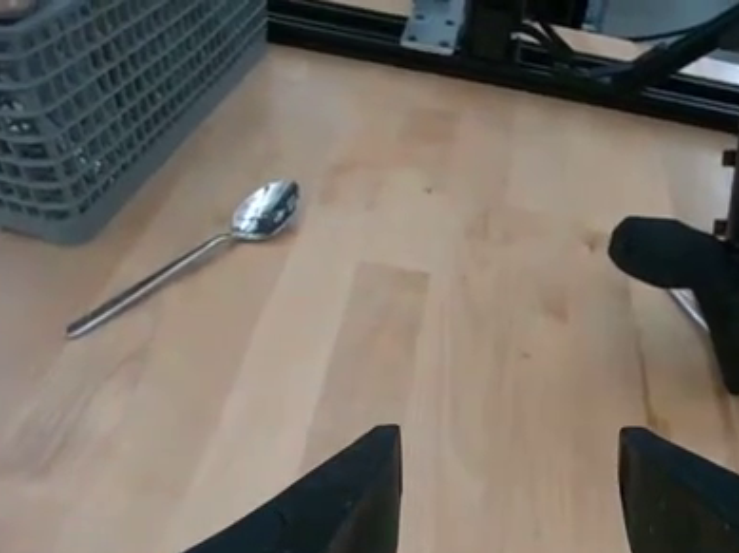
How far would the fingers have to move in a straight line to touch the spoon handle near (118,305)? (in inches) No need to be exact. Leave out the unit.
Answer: 13
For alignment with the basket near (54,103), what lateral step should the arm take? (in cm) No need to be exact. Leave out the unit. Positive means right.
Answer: -23
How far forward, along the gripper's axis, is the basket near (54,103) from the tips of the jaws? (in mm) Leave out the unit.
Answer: 254
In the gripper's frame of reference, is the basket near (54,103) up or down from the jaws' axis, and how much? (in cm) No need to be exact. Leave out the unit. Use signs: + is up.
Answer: 7
